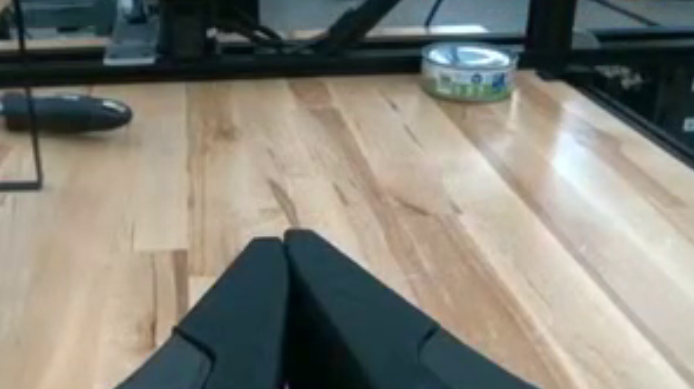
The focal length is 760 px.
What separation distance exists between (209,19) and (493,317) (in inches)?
17.35

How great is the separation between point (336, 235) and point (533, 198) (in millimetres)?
145

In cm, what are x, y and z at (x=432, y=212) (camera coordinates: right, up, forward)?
(5.3, -1.1, 51.2)

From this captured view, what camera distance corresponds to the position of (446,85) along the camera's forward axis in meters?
0.715

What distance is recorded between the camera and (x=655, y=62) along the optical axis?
0.839 meters

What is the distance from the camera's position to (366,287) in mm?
87

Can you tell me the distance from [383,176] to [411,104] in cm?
15.9

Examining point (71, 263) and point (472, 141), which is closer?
point (71, 263)

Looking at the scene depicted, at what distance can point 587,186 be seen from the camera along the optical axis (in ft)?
1.829

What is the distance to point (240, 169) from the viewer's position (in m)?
0.555

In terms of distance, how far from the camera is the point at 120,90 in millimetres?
701

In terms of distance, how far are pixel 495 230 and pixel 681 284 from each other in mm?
102

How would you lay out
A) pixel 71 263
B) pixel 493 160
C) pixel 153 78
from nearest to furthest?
pixel 71 263 < pixel 493 160 < pixel 153 78

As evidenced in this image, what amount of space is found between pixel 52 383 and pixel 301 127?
34.0 cm

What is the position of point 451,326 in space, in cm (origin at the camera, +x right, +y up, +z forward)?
(5.0, -6.6, 40.3)

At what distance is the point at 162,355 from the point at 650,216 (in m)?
0.499

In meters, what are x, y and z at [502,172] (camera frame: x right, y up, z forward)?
(0.109, 0.017, 0.575)

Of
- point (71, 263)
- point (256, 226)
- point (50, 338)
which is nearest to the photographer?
point (50, 338)

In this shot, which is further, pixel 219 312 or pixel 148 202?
pixel 148 202

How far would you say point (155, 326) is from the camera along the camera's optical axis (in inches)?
15.05

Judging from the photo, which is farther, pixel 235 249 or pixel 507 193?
pixel 507 193

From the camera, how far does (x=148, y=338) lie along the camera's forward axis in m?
0.374

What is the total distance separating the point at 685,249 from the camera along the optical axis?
488 millimetres
